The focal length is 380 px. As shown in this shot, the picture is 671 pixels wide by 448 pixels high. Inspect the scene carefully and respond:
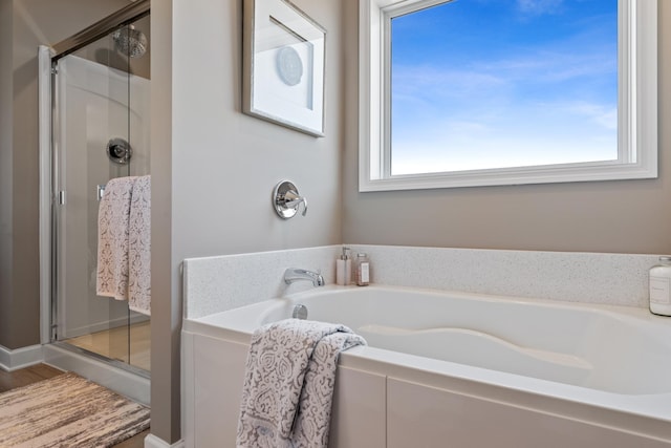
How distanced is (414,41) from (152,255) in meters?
1.80

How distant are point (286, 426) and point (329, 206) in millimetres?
1318

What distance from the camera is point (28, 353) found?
7.63ft

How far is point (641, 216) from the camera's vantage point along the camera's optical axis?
1.48m

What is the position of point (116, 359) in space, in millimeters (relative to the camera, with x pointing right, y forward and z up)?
(-1168, 2006, -722)

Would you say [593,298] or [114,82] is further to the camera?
[114,82]

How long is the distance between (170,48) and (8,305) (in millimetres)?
2083

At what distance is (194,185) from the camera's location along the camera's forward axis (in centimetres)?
134

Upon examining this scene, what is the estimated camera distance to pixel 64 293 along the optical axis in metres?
2.43

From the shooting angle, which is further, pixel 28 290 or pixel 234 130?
pixel 28 290

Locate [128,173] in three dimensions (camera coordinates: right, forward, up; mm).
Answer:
(-1281, 2322, 311)

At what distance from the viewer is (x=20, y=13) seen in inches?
89.5

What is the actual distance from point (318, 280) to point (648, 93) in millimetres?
1509

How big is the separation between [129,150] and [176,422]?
169 centimetres

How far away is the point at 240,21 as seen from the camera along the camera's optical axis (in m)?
1.52

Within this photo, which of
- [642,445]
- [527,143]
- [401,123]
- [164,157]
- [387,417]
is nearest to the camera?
[642,445]

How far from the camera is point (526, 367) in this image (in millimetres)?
1465

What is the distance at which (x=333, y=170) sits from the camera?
2141mm

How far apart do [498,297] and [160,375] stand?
55.2 inches

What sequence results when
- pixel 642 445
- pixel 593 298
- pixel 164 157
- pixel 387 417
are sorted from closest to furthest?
pixel 642 445 → pixel 387 417 → pixel 164 157 → pixel 593 298

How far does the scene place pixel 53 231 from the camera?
7.89 feet

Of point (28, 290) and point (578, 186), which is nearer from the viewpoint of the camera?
point (578, 186)

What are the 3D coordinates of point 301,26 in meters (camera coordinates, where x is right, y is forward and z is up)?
(-0.17, 1.82, 0.96)
